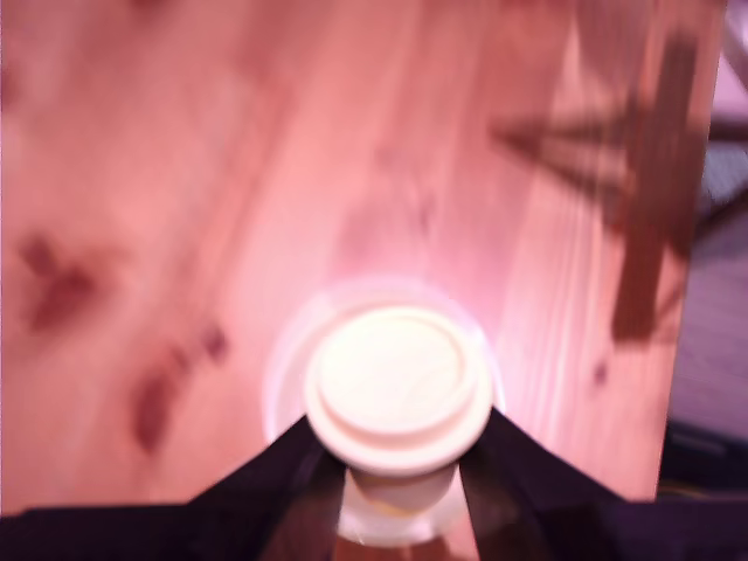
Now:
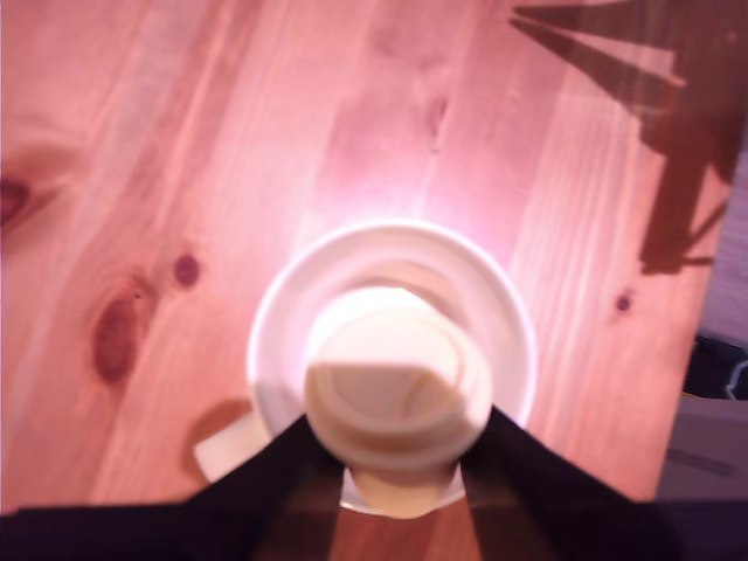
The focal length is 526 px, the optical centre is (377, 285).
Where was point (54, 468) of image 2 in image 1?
hidden
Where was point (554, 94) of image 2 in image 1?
[529, 196]
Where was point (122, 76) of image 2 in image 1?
[173, 191]
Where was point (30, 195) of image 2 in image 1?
[96, 289]
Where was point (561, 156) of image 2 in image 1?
[537, 247]
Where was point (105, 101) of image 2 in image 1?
[159, 211]
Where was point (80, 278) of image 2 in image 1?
[129, 356]
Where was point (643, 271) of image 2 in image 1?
[615, 348]
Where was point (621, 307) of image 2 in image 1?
[598, 380]
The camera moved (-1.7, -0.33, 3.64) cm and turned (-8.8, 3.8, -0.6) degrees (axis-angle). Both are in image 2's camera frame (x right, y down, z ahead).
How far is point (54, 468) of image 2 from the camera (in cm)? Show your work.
Match in image 1: hidden, so can't triangulate
Depth ≈ 22.0 cm
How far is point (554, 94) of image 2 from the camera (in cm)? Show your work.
Match in image 1: (529, 196)
Lens distortion: small
With the camera's turn undone = (529, 196) rotated by (8.8, -3.8, 0.6) degrees = (498, 114)
Parallax in x = 498 - 554 = -56 px
Pixels from centre = 498 - 377 = 121 px
Depth = (focal length · move right - pixels from centre · move ahead) / parallax = (526 · (-1.7) - 121 · 3.64) / (-56) = (-894.2 - 440.44) / (-56) = -1334.64 / (-56) = 23.8 cm
